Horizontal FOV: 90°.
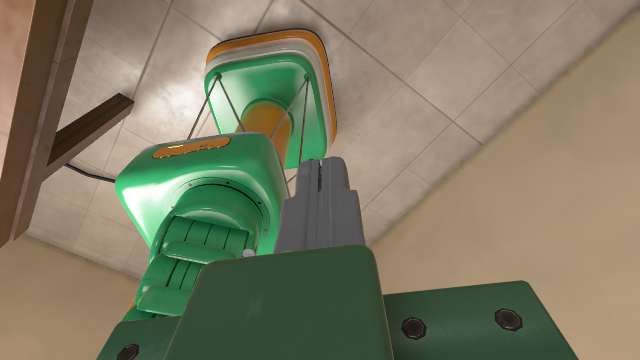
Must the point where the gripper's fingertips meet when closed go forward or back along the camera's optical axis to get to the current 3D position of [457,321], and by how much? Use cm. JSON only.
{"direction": "back", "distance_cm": 9.5}

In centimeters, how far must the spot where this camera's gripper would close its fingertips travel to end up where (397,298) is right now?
9.3

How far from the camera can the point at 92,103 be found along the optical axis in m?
1.41

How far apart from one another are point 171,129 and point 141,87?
0.21 m

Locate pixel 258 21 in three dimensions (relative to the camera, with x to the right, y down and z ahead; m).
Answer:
(-0.233, -0.600, 1.225)

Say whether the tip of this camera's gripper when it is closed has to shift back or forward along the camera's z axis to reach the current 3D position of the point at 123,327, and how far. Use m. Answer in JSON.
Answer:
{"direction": "back", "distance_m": 0.082}

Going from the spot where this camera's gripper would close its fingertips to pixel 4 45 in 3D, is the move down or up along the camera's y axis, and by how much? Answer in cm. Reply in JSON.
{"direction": "up", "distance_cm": 22.6}

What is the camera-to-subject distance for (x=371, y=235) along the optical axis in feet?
6.01

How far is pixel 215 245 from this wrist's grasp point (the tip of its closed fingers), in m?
0.41

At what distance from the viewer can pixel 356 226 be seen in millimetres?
106

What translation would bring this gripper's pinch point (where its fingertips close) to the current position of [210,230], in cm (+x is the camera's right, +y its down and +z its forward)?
(-18.1, 8.1, 37.0)

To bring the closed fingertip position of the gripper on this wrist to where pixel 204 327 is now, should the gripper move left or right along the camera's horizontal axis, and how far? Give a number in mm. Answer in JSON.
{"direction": "left", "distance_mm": 19}

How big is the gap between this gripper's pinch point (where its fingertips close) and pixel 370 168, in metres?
1.45

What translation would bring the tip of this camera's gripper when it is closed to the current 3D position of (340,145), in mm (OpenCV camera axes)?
(93, -163, 1358)

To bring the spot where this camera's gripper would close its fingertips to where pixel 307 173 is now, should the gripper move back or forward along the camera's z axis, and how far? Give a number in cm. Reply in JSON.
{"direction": "back", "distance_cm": 1.9}

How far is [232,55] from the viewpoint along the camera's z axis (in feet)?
3.55

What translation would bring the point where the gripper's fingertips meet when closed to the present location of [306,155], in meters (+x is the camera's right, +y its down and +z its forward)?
(-0.053, -0.093, 1.045)

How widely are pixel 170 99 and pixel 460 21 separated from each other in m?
1.22

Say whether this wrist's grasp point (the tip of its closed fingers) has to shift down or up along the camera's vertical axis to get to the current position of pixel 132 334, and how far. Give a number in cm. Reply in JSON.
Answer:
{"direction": "down", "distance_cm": 3.4}

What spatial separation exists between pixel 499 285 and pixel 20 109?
2.755 ft
